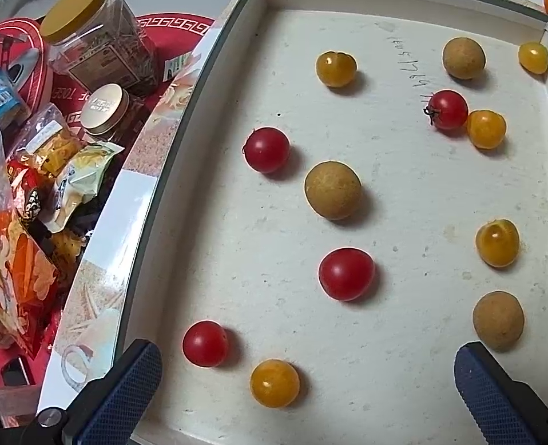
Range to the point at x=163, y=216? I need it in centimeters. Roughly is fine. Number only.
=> 16
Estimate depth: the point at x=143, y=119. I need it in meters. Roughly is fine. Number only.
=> 0.45
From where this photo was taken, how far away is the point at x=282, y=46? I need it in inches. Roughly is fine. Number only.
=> 8
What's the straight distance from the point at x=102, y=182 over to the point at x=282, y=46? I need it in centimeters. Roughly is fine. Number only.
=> 27
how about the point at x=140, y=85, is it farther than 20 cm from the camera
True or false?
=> True
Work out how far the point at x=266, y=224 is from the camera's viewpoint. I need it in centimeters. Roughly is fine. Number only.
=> 18
